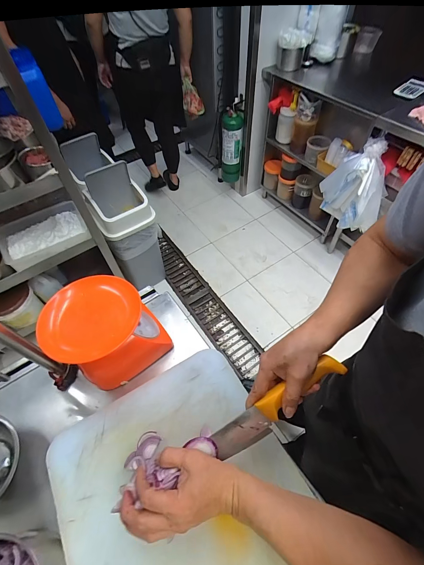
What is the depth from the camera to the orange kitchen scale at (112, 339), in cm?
49.5
